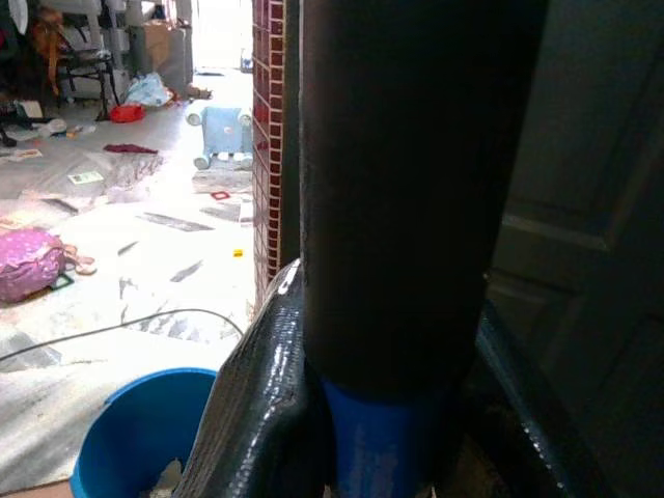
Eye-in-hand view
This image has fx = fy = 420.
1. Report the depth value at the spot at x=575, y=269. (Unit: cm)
57.6
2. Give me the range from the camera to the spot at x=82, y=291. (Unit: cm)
130.1
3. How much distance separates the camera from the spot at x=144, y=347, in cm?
113.0
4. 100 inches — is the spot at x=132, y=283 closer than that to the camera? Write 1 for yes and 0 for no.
1
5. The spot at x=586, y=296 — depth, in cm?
58.5
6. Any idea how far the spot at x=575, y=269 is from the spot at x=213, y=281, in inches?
43.1
